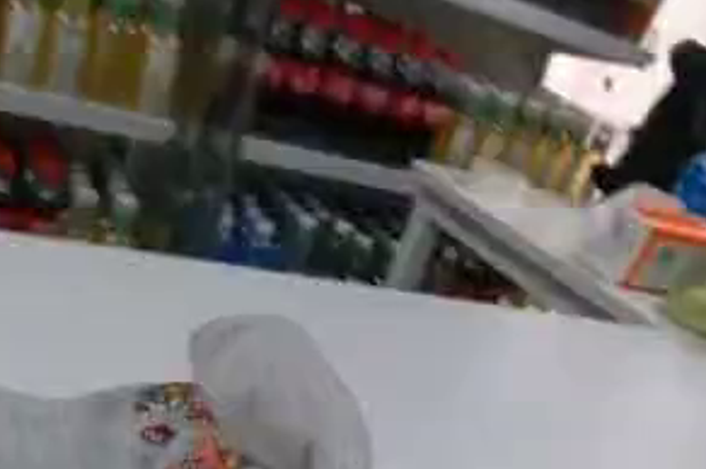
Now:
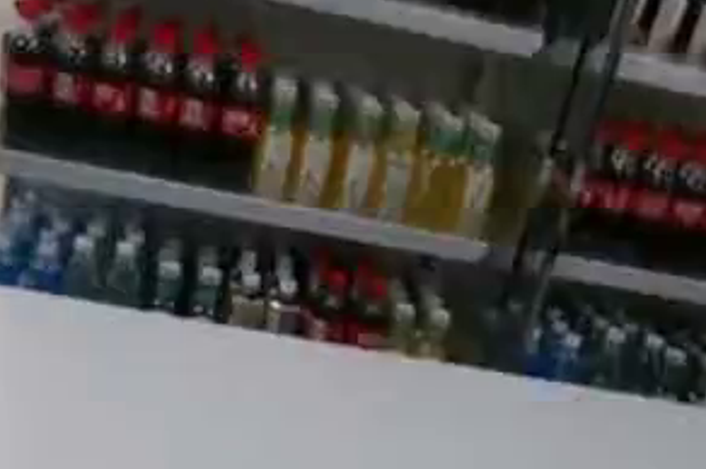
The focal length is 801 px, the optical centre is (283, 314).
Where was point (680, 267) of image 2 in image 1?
[366, 153]
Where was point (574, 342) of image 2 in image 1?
[267, 228]
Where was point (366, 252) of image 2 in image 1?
[43, 131]
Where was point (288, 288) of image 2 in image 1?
out of view
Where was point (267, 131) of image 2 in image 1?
out of view
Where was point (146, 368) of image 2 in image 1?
out of view
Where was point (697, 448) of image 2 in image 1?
[339, 328]
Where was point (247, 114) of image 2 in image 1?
out of view
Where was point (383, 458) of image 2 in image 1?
out of view
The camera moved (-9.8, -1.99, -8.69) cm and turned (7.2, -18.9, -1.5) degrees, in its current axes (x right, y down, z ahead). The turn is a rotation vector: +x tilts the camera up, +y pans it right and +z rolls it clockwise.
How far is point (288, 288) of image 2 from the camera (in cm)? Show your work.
Match in image 1: out of view, so can't triangulate
Depth by eye ≈ 143.6 cm
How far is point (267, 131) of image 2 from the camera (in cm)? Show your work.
Match in image 1: out of view, so can't triangulate
Depth by eye ≈ 135.2 cm
